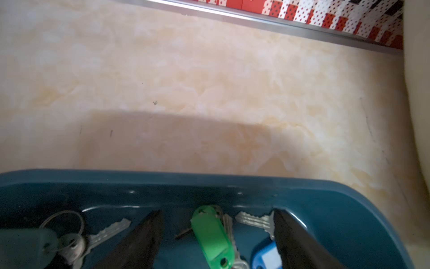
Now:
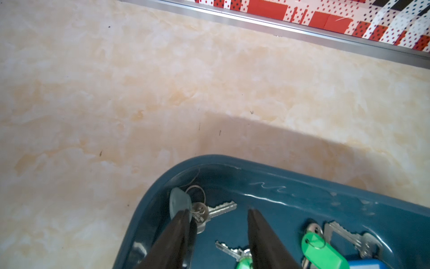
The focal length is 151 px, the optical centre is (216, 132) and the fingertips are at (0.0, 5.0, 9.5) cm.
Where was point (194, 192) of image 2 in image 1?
[69, 219]
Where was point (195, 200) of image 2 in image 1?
[66, 231]
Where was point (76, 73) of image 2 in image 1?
out of view
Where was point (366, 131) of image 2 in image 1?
[282, 107]
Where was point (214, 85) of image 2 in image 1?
[104, 75]
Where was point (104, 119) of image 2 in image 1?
out of view
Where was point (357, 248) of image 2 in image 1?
[267, 231]
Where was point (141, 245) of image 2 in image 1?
out of view
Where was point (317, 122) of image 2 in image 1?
[231, 104]
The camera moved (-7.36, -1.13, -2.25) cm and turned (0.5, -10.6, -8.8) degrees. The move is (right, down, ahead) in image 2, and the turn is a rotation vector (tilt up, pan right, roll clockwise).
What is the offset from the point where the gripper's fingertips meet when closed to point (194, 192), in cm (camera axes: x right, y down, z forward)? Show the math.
Match in image 1: (69, 219)
Lens distortion: small
Corrected for the turn = (69, 219) rotated by (-0.5, 10.6, 8.8) degrees = (106, 190)
Disparity in x = 106 - 194 = -88 px
Pixels from centre = 106 - 216 = -110 px
Depth = (focal length * move right - pixels from centre * move ahead) / disparity = (151 * (-7.36) - (-110) * (-2.25)) / (-88) = (-1111.36 - 247.5) / (-88) = -1358.86 / (-88) = 15.4 cm
Right of the camera ≈ -2.4 cm
Down from the camera ≈ 5.8 cm
From the fingertips = (right, down, depth) - fingertips = (-2.4, 5.8, 15.4) - (0.0, 5.0, 9.5) = (-2.4, 0.8, 5.9) cm
Between the fingers? no
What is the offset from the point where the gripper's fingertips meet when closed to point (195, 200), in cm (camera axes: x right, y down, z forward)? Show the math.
Match in image 1: (66, 231)
Lens distortion: small
Corrected for the turn = (66, 231) rotated by (-0.5, 10.6, 8.8) degrees = (102, 199)
Disparity in x = 102 - 195 = -93 px
Pixels from centre = 102 - 216 = -114 px
Depth = (focal length * move right - pixels from centre * move ahead) / disparity = (151 * (-7.36) - (-114) * (-2.25)) / (-93) = (-1111.36 - 256.5) / (-93) = -1367.86 / (-93) = 14.7 cm
Right of the camera ≈ -2.1 cm
Down from the camera ≈ 6.2 cm
From the fingertips = (right, down, depth) - fingertips = (-2.1, 6.2, 14.7) - (0.0, 5.0, 9.5) = (-2.1, 1.2, 5.2) cm
Between the fingers? no
